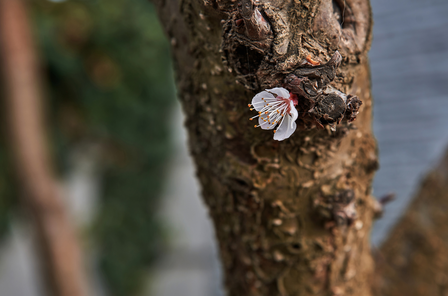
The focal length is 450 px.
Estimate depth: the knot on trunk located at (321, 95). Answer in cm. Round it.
19
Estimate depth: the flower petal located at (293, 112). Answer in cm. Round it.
20
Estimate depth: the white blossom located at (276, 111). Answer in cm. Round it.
21
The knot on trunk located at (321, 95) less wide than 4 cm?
yes
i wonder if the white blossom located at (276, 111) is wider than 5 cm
no
